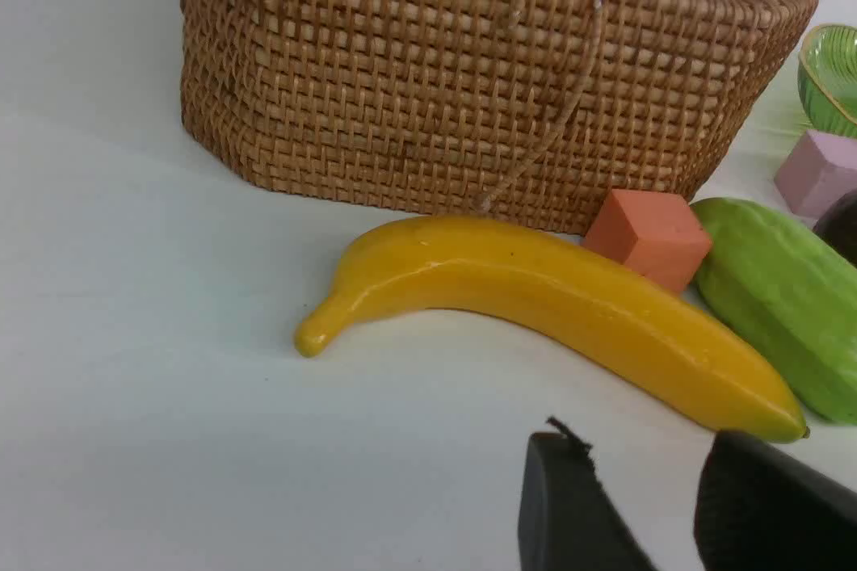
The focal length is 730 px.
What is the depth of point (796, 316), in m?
0.28
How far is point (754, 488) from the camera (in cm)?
10.3
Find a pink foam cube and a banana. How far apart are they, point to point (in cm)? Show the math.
Pink foam cube: at (825, 170), depth: about 38.8 cm
Banana: at (481, 265), depth: about 27.9 cm
Gap in the image plane: about 20.8 cm
Depth gap = 38.8 - 27.9 = 10.9 cm
Total distance = sqrt(gap in the image plane^2 + depth gap^2) = sqrt(20.8^2 + 10.9^2) = 23.5 cm
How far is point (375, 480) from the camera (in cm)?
23.5
